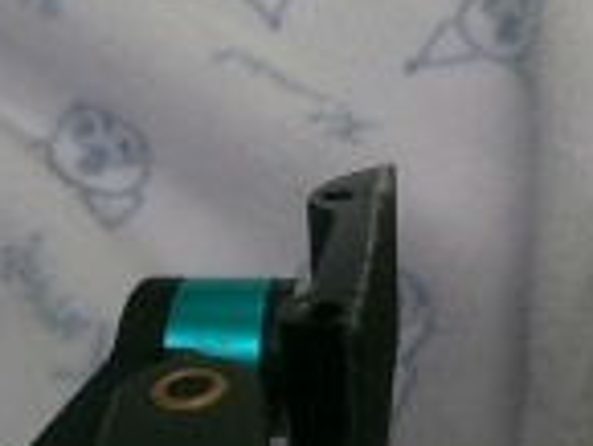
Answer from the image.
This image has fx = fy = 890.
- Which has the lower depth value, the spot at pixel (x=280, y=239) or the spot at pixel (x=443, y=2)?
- the spot at pixel (x=280, y=239)
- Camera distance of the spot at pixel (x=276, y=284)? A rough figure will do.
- 83 millimetres
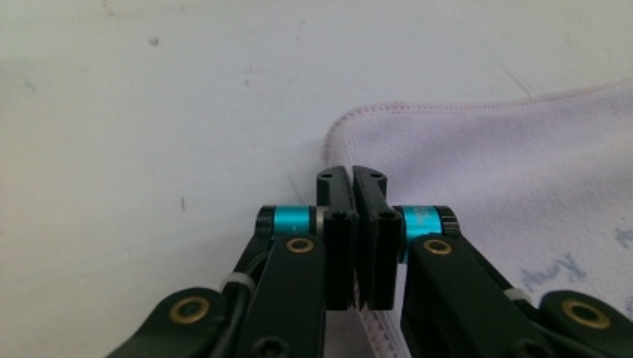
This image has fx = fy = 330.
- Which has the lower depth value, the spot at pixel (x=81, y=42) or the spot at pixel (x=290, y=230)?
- the spot at pixel (x=290, y=230)
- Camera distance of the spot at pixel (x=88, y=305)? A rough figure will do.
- 101 millimetres
